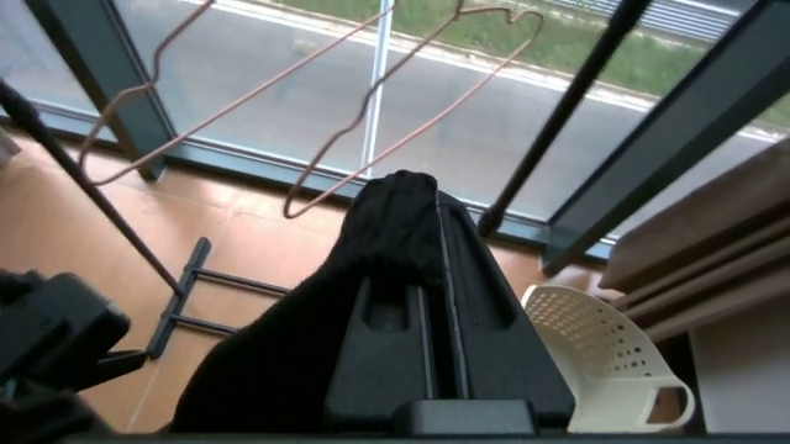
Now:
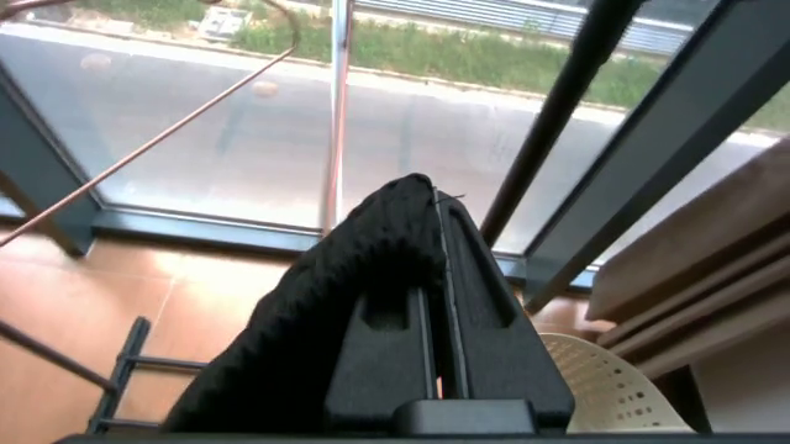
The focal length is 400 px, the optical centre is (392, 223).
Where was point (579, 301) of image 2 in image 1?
[594, 270]
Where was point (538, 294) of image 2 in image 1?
[556, 259]
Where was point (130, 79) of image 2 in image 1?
[217, 23]
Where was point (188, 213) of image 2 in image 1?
[246, 152]
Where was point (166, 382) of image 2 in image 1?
[223, 294]
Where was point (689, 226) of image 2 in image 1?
[705, 203]
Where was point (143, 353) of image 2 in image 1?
[205, 267]
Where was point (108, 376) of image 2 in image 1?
[177, 281]
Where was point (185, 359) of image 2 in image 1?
[241, 276]
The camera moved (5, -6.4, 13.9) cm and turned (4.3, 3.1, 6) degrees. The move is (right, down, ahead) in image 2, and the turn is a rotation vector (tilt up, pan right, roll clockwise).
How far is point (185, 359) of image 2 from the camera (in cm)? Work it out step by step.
Match in image 1: (241, 276)
Lens distortion: small
With the camera's turn undone = (241, 276) rotated by (-4.3, -3.1, -6) degrees = (222, 326)
Shift in x = 222 - 185 = 37 px
Pixels from centre = 222 - 392 = -170 px
Depth = (focal length * move right - pixels from centre * move ahead) / shift = (400 * 5 - (-170) * 13.9) / 37 = (2000 - (-2363)) / 37 = 4363 / 37 = 117.9 cm
